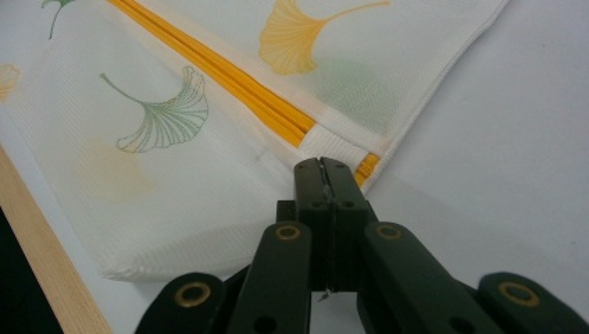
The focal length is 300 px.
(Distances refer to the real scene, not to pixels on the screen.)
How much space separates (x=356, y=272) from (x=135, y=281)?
8.3 cm

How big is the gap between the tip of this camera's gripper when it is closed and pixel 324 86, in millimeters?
42

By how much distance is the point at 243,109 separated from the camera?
0.392 ft

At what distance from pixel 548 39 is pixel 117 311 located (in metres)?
0.19

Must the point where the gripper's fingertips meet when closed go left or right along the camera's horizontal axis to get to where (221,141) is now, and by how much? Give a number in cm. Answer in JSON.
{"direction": "left", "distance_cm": 3.8}

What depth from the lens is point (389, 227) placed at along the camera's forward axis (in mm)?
70

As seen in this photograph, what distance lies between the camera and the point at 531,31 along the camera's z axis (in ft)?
0.37

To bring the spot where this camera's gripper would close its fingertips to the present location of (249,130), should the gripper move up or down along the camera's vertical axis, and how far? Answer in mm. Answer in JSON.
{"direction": "up", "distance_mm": 20}

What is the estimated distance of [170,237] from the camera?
0.369 ft

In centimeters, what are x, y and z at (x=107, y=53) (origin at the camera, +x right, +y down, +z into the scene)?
(-11.0, -6.7, 17.7)

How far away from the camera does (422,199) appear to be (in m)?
0.10

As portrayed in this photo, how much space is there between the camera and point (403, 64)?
120mm

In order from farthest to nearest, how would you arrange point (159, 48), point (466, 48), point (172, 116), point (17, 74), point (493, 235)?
point (17, 74)
point (159, 48)
point (172, 116)
point (466, 48)
point (493, 235)

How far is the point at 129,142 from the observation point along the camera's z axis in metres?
0.14

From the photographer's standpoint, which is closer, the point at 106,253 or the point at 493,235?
the point at 493,235

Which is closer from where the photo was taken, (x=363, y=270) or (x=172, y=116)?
(x=363, y=270)

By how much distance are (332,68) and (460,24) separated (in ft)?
0.17

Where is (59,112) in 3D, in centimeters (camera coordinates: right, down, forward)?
(-13.6, -3.2, 17.3)

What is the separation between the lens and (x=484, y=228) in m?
0.09

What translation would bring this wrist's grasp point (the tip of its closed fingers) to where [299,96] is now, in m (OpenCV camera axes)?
(-0.007, -0.036, 0.014)

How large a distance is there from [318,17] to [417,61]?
52mm

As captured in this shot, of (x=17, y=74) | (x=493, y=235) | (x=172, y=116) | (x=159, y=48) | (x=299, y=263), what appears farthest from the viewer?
(x=17, y=74)

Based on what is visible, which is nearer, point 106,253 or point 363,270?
point 363,270

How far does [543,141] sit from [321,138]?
0.07m

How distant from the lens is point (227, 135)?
4.77 inches

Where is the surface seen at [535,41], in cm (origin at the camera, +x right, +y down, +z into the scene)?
(8.9, -4.6, 11.1)

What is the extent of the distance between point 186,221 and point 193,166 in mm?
24
